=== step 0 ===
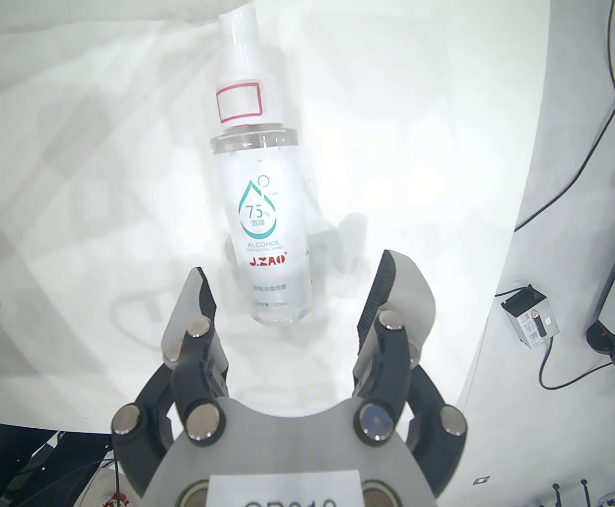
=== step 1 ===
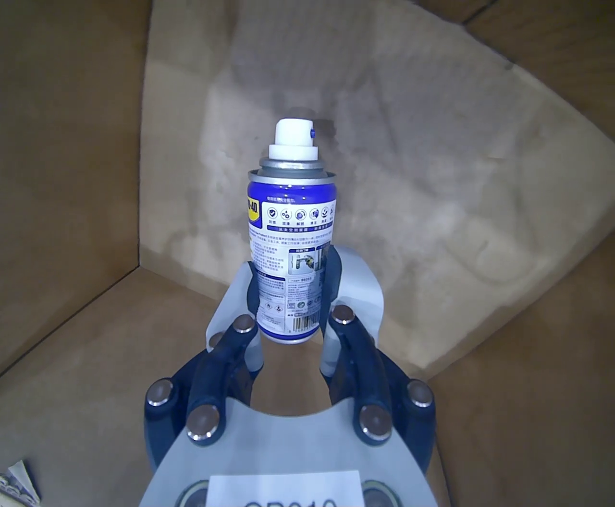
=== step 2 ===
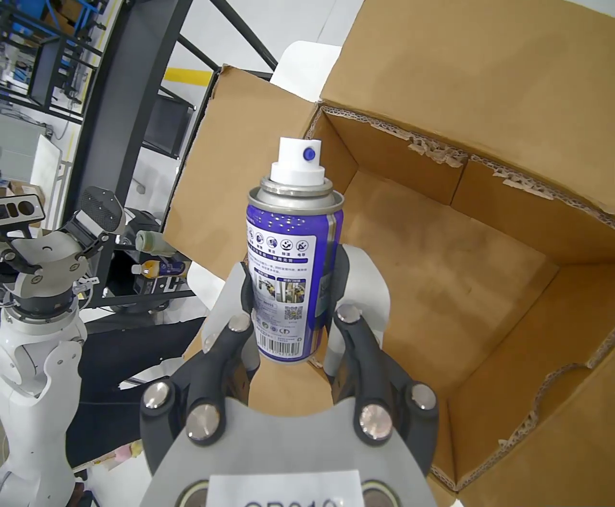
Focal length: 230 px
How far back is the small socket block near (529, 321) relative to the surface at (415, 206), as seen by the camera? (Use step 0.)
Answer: around 65 centimeters
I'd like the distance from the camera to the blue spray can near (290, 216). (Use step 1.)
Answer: around 10 centimeters
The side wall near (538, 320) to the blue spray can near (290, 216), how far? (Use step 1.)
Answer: around 18 centimeters
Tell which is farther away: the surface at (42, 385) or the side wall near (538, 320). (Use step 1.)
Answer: the side wall near (538, 320)
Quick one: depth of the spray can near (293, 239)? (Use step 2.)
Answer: around 9 centimeters
